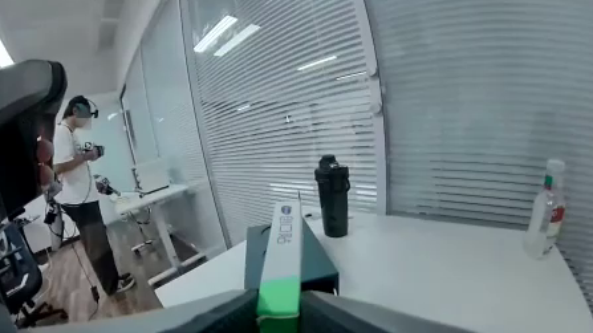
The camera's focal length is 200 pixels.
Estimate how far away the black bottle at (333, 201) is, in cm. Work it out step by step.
Physical size ≈ 21.8 cm
Edge pixels: (329, 154), (337, 236)
Size in pixels = √((337 − 329)² + (236 − 154)²) = 82 px
Depth = focal length × physical size / size in pixels = 200 × 21.8 / 82 = 53.2 cm
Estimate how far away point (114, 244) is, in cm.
254.9
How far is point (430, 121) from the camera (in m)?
0.43
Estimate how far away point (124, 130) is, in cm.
321.5
